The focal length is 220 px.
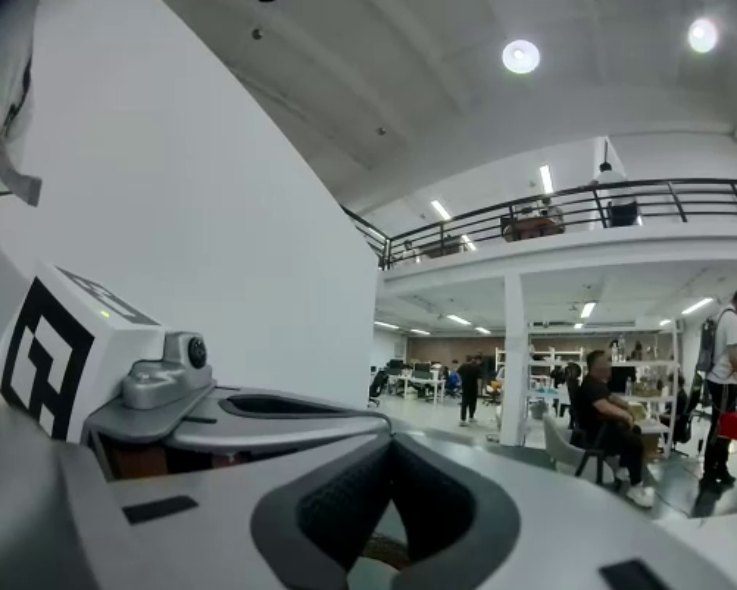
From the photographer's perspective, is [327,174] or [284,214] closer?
[284,214]

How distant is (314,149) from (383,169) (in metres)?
1.715

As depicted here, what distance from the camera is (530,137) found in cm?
296.3

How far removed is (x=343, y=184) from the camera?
18.990 feet

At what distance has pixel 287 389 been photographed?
128.0 centimetres

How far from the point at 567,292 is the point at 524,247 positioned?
53.00 inches

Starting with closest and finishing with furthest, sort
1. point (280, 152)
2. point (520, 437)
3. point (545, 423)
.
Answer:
point (545, 423)
point (280, 152)
point (520, 437)

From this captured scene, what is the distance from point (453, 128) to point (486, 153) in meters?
0.764

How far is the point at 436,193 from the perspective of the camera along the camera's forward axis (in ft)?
18.324

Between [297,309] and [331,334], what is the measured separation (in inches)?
12.74

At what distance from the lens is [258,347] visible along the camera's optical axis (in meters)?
1.179

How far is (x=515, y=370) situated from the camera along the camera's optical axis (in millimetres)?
2353

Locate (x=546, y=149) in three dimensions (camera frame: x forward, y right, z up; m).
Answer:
(3.388, 3.536, 3.166)

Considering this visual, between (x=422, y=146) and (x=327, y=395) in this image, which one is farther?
(x=422, y=146)

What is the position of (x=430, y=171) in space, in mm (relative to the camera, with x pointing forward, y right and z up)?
(4350, 1249, 2648)

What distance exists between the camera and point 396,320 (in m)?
6.095

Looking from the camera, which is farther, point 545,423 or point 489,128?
point 489,128

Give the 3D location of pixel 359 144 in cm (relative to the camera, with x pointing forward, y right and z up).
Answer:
(459.1, -24.8, 336.7)

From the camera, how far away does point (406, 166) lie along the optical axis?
4.604 meters

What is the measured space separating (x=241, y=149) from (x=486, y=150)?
420.3 cm

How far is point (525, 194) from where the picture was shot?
4.751 meters

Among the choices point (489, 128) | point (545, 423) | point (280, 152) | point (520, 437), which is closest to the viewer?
point (545, 423)

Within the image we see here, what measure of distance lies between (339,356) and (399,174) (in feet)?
15.106
